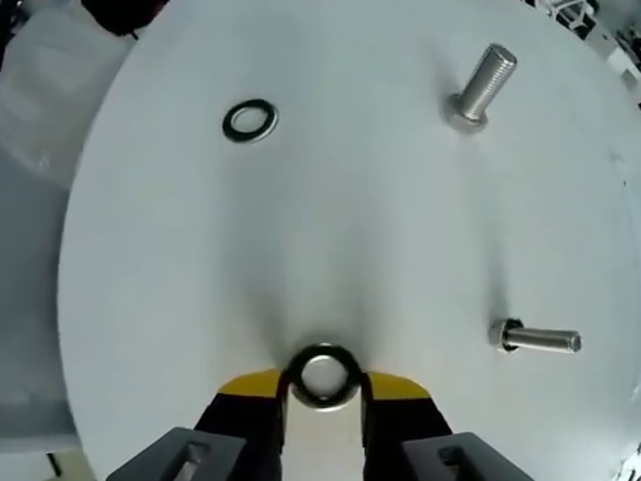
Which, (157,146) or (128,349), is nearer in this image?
(128,349)

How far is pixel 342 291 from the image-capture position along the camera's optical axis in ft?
0.420

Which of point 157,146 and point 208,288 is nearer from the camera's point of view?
point 208,288

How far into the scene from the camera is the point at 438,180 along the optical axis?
0.468 feet

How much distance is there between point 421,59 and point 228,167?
175 mm

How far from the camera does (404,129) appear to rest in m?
0.151

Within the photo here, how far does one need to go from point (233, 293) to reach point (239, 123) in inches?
4.10

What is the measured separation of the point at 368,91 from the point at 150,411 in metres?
0.247

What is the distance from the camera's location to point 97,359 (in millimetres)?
116

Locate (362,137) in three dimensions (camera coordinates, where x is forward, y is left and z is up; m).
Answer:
(0.149, -0.025, 0.061)

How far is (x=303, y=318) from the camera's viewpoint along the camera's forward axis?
0.410 ft

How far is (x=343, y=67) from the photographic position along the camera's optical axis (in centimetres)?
16.5

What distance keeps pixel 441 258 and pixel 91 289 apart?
0.219 m

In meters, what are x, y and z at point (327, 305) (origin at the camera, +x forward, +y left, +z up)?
(0.126, -0.003, -0.032)

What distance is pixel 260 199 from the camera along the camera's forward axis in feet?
0.458

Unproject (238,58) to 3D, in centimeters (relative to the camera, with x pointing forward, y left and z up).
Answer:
(17.0, 6.4, 14.8)

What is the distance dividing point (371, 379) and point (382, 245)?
0.067m

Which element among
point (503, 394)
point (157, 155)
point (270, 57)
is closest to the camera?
point (503, 394)

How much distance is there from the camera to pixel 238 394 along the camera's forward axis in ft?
0.239

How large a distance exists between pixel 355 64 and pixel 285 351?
19.5 cm

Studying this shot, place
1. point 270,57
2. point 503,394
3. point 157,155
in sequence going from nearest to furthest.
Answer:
point 503,394
point 157,155
point 270,57

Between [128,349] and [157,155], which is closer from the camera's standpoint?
[128,349]

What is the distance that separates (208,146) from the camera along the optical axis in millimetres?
149
